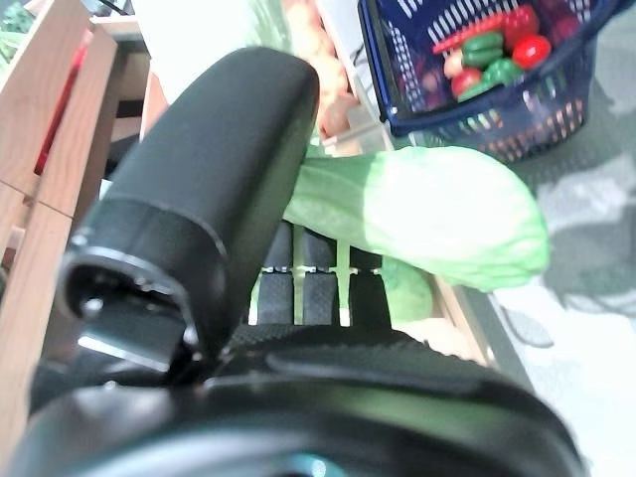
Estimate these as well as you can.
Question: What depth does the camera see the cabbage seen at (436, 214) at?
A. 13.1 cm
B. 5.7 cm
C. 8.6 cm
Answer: C. 8.6 cm

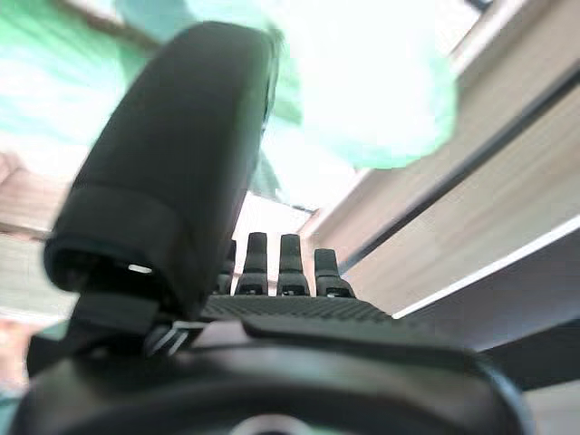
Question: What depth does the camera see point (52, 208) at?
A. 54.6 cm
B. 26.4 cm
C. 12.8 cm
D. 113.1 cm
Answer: B. 26.4 cm

